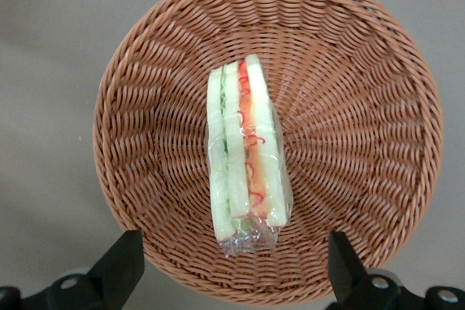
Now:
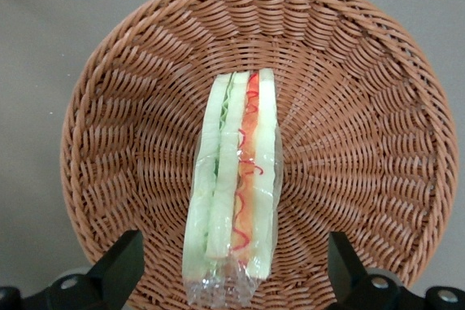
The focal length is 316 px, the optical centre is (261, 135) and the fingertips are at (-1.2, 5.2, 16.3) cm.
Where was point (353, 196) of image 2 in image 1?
[356, 149]
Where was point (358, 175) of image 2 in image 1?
[356, 130]
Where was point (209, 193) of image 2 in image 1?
[223, 167]
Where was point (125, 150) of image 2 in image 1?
[149, 155]
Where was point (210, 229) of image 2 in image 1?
[230, 194]
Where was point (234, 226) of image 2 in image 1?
[249, 190]
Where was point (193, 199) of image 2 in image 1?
[212, 176]
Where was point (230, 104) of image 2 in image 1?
[226, 92]
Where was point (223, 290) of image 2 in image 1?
[250, 239]
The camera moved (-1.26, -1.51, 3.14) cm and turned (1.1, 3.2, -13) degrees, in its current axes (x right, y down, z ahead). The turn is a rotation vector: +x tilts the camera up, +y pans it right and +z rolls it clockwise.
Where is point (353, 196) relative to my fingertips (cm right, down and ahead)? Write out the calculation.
Match in image 1: (356, 149)
Lens distortion: small
Without the rotation = (356, 149) rotated by (-1.1, -3.2, 13) degrees = (331, 174)
Parallax in x = 331 − 353 = -22 px
Pixels from centre = 331 − 261 = 70 px
Depth = (focal length × move right − pixels from centre × move ahead) ÷ parallax = (316 × (-1.26) − 70 × 3.14) ÷ (-22) = (-398.16 − 219.8) ÷ (-22) = -617.96 ÷ (-22) = 28.1 cm
Right of the camera = (x − centre x) × depth ÷ focal length = (353 − 261) × 28.1 ÷ 316 = 8.2 cm
Down from the camera = (y − centre y) × depth ÷ focal length = (196 − 135) × 28.1 ÷ 316 = 5.4 cm
From the fingertips = (right, down, depth) − fingertips = (8.2, 5.4, 28.1) − (-1.2, 5.2, 16.3) = (9.4, 0.2, 11.8) cm
Between the fingers? no
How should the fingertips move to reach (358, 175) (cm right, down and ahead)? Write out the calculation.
Match in image 1: (356, 130)
Lens distortion: small
Without the rotation = (356, 130) rotated by (-1.1, -3.2, 13) degrees = (335, 155)
Parallax in x = 335 − 358 = -23 px
Pixels from centre = 335 − 261 = 74 px
Depth = (focal length × move right − pixels from centre × move ahead) ÷ parallax = (316 × (-1.26) − 74 × 3.14) ÷ (-23) = (-398.16 − 232.36) ÷ (-23) = -630.52 ÷ (-23) = 27.4 cm
Right of the camera = (x − centre x) × depth ÷ focal length = (358 − 261) × 27.4 ÷ 316 = 8.4 cm
Down from the camera = (y − centre y) × depth ÷ focal length = (175 − 135) × 27.4 ÷ 316 = 3.5 cm
From the fingertips = (right, down, depth) − fingertips = (8.4, 3.5, 27.4) − (-1.2, 5.2, 16.3) = (9.6, -1.7, 11.1) cm
Between the fingers? no
